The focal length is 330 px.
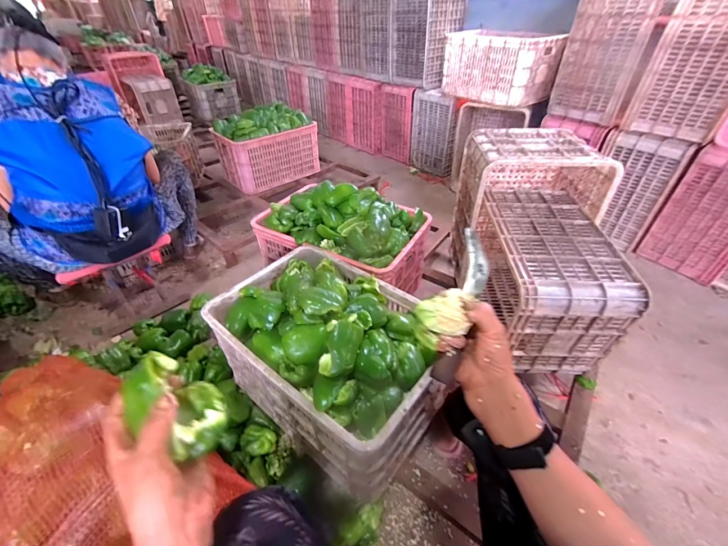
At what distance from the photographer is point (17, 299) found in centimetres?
150.3

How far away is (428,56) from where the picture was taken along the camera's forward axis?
169.9 centimetres

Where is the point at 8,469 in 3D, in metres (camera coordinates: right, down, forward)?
(-0.616, 0.340, 0.566)

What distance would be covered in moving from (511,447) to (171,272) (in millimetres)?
1653

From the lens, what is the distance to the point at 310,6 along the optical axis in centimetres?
211.1

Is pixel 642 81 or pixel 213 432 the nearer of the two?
pixel 213 432

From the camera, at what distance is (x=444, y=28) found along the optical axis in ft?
5.423

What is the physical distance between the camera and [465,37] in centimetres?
148.9

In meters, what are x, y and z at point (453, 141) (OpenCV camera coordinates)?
(0.485, -0.715, 1.781)

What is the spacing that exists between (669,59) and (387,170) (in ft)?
4.439

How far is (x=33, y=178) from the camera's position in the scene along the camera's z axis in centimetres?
88.2

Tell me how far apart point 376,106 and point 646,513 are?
2.181 meters

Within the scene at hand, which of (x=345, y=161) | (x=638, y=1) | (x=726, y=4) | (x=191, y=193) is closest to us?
(x=726, y=4)

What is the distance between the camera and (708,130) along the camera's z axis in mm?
966

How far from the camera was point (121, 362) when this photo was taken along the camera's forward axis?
3.412 ft

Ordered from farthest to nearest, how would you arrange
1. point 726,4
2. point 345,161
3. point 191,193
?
point 345,161
point 191,193
point 726,4

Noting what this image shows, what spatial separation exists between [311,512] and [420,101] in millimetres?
1909

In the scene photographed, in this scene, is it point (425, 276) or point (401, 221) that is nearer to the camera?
point (401, 221)

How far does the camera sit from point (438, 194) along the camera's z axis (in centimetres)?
186.0

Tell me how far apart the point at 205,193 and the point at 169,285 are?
83.0 cm

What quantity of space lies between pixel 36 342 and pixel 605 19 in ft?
8.018

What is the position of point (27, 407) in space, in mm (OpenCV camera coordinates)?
(-664, 265, 647)

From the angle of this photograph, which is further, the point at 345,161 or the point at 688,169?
the point at 345,161
